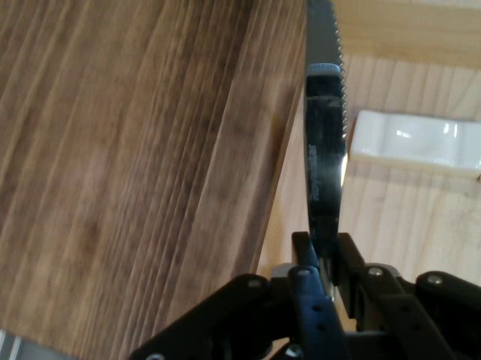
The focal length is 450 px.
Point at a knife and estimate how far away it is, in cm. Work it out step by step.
Position in the image: (325, 112)
Endpoints: (304, 144), (345, 144)
Size in pixels = 345 − 304 = 41 px
True size ≈ 1.4 cm
Depth = focal length × true size / size in pixels = 450 × 1.4 / 41 = 15.4 cm
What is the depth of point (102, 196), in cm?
34.2
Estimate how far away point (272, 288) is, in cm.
13.8
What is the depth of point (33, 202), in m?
0.35
